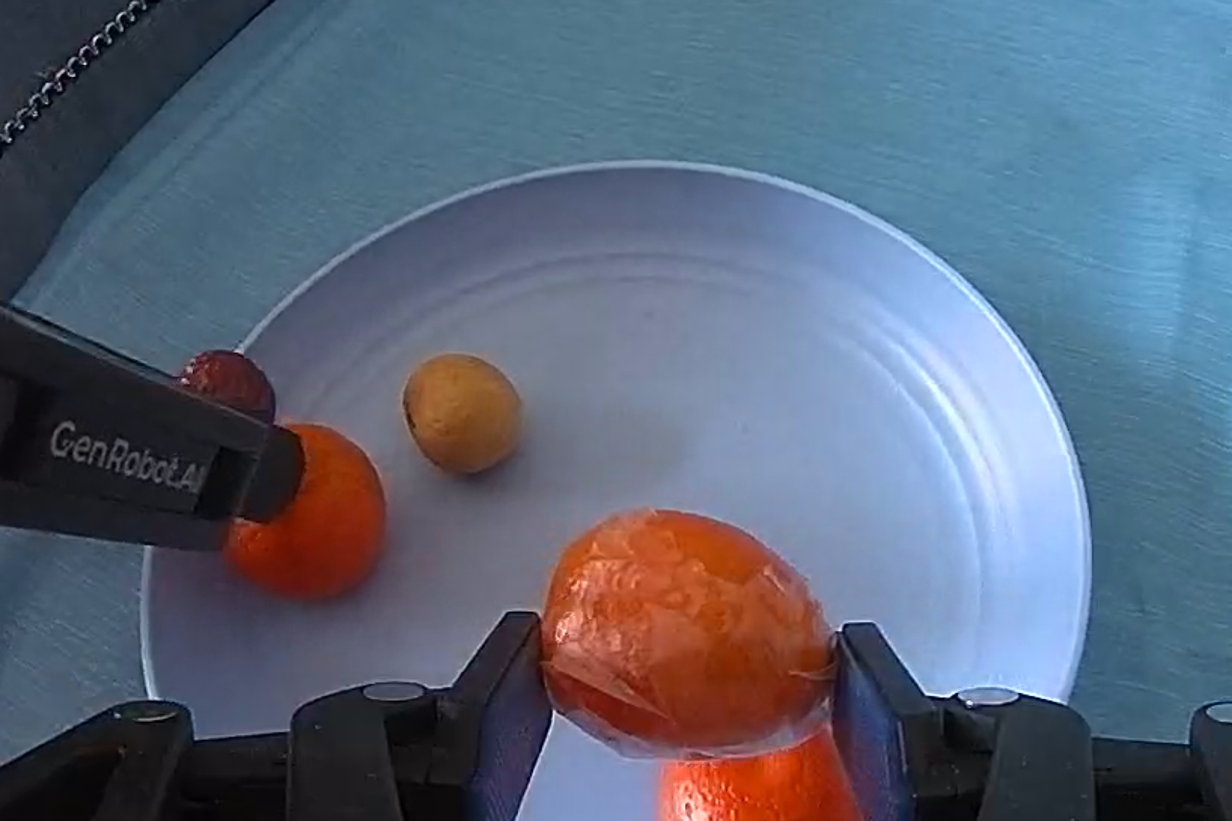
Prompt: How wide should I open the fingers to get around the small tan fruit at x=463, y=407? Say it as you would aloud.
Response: Twenty-five millimetres.

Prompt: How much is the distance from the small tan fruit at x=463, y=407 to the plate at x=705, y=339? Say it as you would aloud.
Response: Sixty millimetres.

